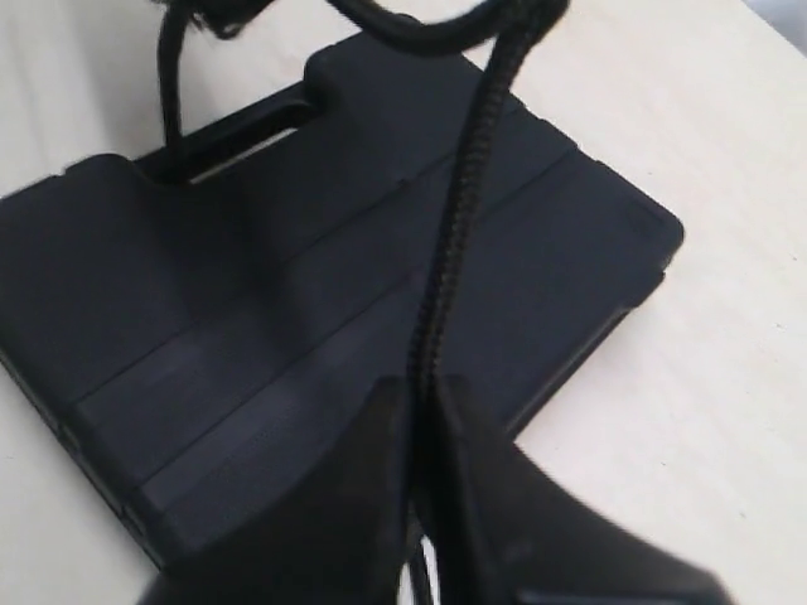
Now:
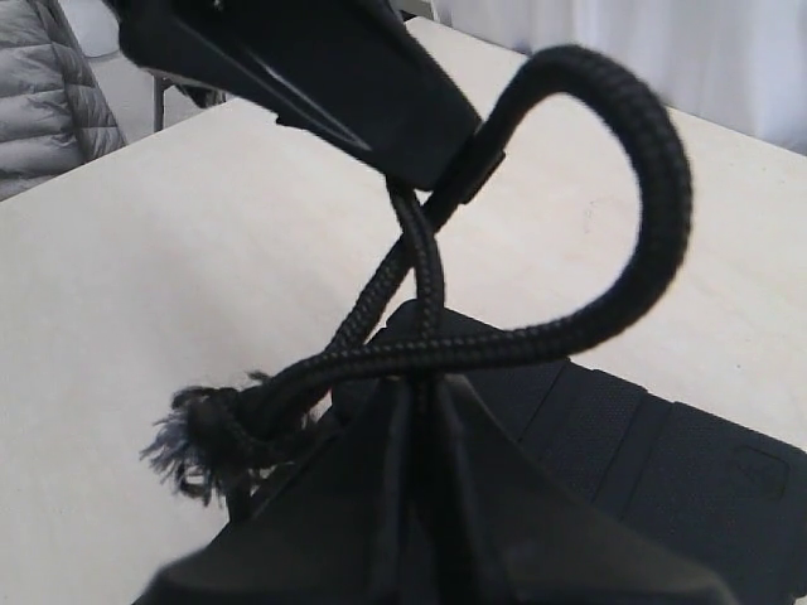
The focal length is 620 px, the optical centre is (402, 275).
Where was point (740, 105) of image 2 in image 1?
out of view
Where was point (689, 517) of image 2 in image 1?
[577, 236]
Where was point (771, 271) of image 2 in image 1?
[701, 111]
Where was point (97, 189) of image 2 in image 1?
out of view
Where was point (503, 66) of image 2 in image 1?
out of view
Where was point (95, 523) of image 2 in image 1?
[33, 134]
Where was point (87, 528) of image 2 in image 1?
[25, 136]
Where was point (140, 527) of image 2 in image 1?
[80, 149]
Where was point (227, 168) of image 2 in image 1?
out of view
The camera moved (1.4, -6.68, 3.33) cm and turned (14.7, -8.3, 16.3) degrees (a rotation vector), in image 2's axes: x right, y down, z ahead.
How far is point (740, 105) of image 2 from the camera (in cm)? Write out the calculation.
Same point in image 1: out of view, so can't triangulate
Depth by eye ≈ 51.0 cm
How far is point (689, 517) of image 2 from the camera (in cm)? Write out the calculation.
Same point in image 1: (577, 236)
Lens distortion: small
Without the rotation = (577, 236) rotated by (-14.7, 8.3, -16.3) degrees = (683, 332)
Parallax in y = 332 − 517 = -185 px
Pixels from centre = 332 − 275 = 57 px
Depth = (focal length × move down − pixels from centre × move ahead) / parallax = (620 × (-6.68) − 57 × 3.33) / (-185) = (-4141.6 − 189.81) / (-185) = -4331.41 / (-185) = 23.4 cm
